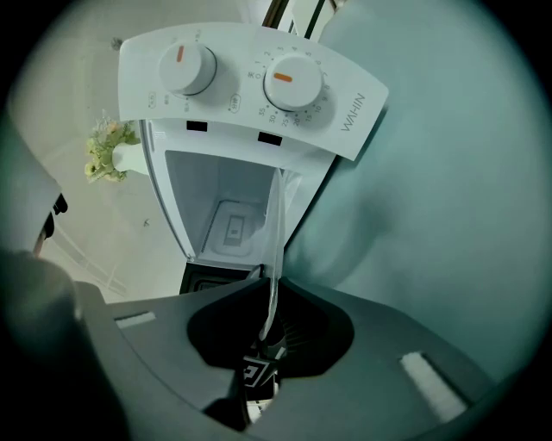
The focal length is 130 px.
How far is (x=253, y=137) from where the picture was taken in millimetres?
123

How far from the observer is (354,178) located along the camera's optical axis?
124 millimetres

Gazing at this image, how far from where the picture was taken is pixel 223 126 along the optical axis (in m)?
0.11

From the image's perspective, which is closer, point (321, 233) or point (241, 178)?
point (321, 233)

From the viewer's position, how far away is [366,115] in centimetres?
8.0

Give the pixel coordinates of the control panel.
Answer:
(285,78)

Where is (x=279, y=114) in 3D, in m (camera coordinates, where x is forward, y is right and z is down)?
(0.085, 0.003, -0.079)

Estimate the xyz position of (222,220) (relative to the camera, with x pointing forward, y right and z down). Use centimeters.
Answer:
(43.5, -19.0, 1.3)

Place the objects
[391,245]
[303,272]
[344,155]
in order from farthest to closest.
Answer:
[303,272]
[344,155]
[391,245]

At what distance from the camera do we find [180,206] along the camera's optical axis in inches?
7.55

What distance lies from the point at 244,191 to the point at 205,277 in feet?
1.07

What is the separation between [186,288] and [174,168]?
27.8 cm

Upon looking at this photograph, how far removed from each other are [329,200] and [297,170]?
0.06 m

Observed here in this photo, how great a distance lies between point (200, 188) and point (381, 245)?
331 millimetres

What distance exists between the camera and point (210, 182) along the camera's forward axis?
0.35 m

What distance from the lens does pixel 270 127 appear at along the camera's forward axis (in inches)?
3.69

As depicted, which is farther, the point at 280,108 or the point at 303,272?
the point at 303,272

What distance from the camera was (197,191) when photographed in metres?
0.26
